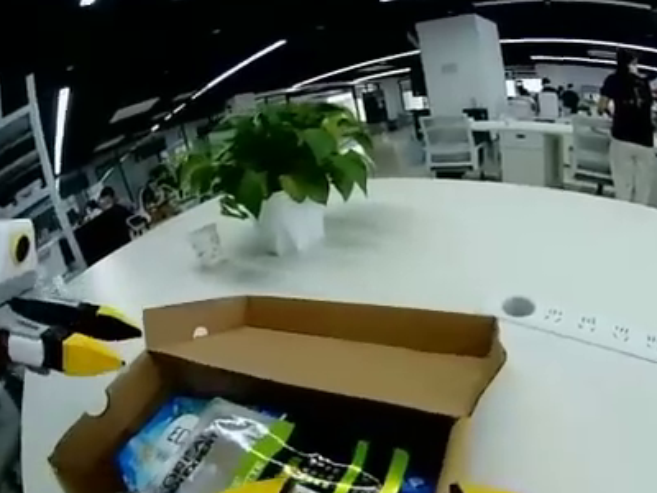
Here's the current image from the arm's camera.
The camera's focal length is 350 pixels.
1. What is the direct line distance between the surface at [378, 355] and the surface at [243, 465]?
Approx. 160 millimetres.
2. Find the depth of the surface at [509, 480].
Approx. 177 millimetres.
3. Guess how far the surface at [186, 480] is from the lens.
Approx. 172 millimetres.
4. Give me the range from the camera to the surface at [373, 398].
Approx. 179 millimetres.
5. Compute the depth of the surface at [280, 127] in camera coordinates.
Approx. 571 millimetres.
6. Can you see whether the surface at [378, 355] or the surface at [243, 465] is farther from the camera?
The surface at [378, 355].
